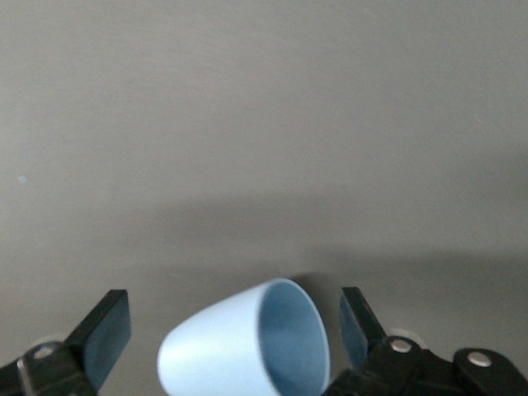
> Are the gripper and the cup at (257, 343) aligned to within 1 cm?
No
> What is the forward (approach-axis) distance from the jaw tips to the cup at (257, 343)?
Approx. 0.024 m.
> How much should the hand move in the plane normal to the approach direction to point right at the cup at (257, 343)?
Right 0.009 m, down 0.029 m.
